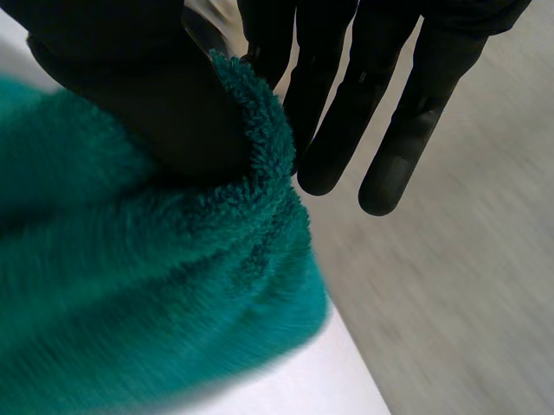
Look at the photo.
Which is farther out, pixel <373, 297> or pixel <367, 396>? pixel <373, 297>
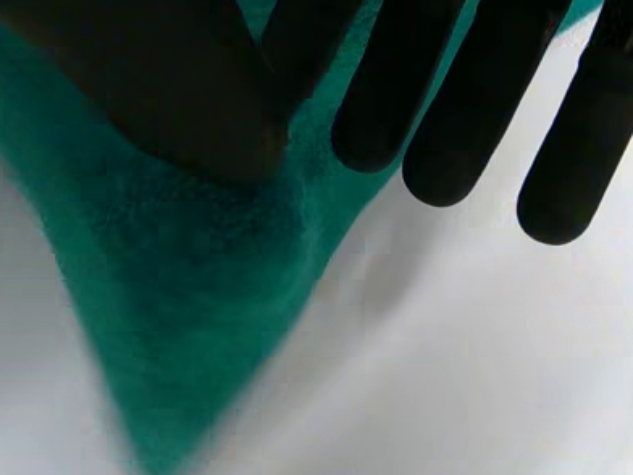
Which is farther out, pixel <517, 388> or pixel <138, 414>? pixel <517, 388>
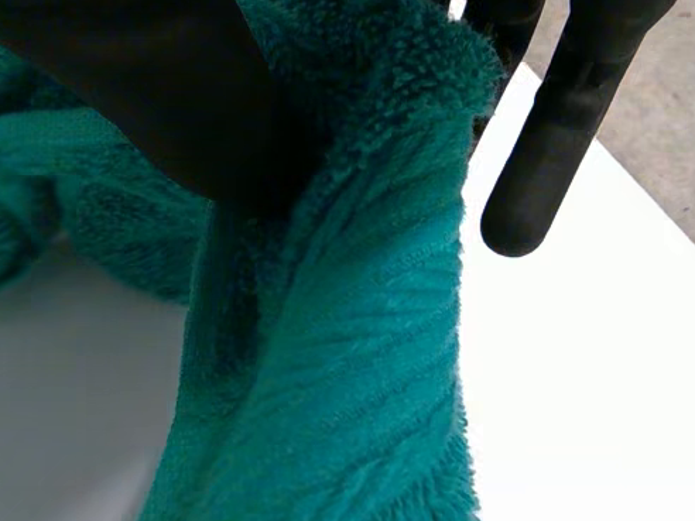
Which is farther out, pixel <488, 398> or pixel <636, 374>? pixel <636, 374>
